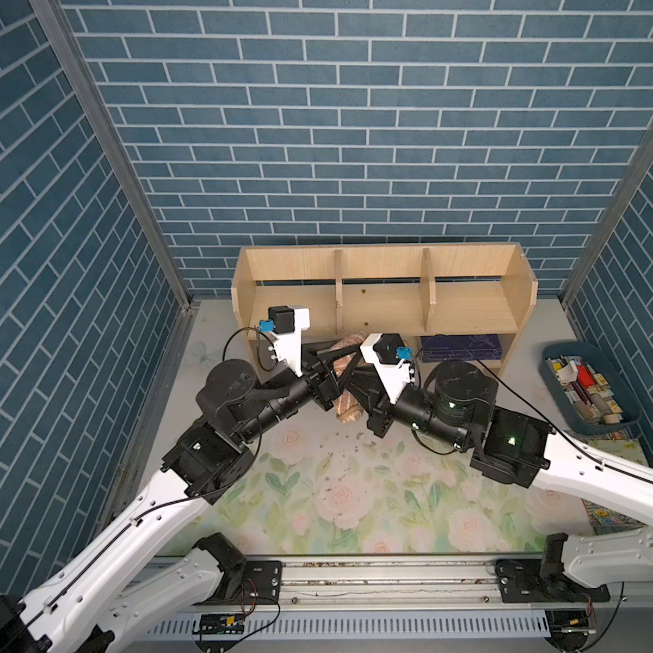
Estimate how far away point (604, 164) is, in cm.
95.4
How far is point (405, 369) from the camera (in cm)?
51.2
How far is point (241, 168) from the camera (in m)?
0.95
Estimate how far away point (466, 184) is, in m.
0.98
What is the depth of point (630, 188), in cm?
96.9
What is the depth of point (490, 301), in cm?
88.6
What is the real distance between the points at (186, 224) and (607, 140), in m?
1.05
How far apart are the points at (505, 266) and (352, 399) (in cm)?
49.5
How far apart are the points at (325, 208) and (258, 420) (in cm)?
68.0
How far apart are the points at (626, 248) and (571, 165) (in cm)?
25.7
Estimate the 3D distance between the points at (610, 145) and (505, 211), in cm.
25.9
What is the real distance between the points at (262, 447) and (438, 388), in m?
0.60
